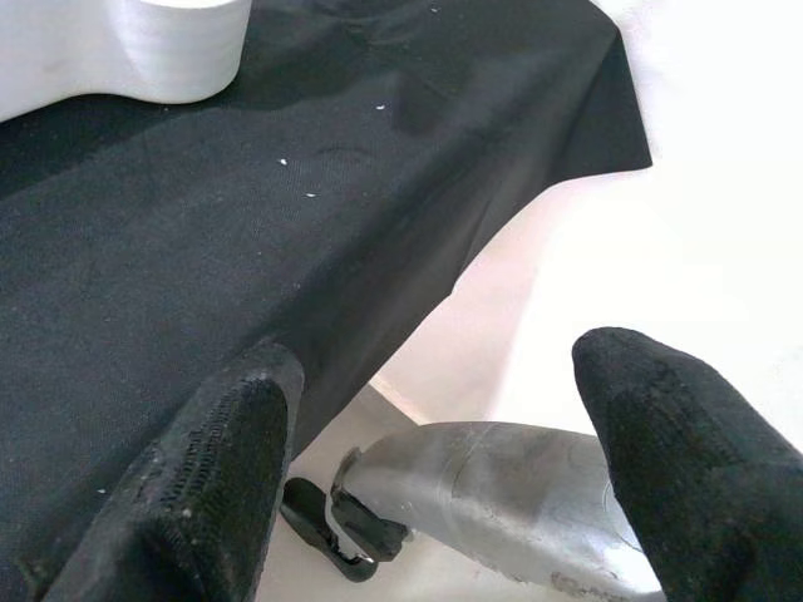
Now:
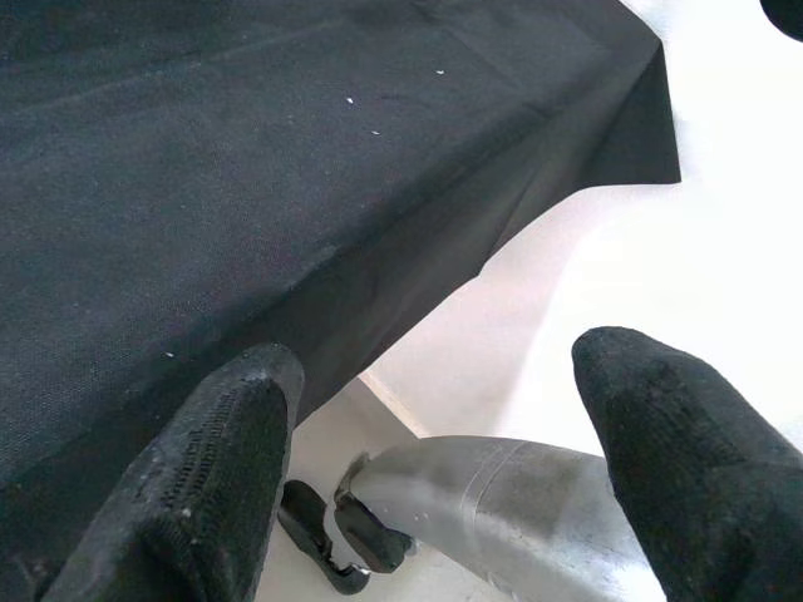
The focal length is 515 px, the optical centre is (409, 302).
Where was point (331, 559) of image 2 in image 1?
[340, 550]
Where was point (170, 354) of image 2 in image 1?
hidden
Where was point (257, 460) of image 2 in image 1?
on the gripper
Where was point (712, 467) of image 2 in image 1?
on the gripper
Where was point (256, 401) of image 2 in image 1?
on the gripper
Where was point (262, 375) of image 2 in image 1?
on the gripper
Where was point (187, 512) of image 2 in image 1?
on the gripper
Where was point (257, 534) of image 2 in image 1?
on the gripper
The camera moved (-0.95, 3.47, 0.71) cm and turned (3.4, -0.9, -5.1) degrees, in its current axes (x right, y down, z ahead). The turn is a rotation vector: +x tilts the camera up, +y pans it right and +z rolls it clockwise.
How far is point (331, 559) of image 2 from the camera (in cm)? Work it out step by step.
Match in image 1: (340, 550)
Lens distortion: small
Corrected for the turn = (340, 550) rotated by (-3.4, 0.9, 5.1) degrees = (322, 581)
Shift in y = 581 - 559 = 22 px
Pixels from centre = 581 - 302 = 279 px
Depth = (focal length × move down - pixels from centre × move ahead) / shift = (515 × 3.47 - 279 × 0.71) / 22 = (1787.05 - 198.09) / 22 = 1588.96 / 22 = 72.2 cm
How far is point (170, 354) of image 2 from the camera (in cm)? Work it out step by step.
Match in image 1: hidden, so can't triangulate
Depth by eye ≈ 13.3 cm
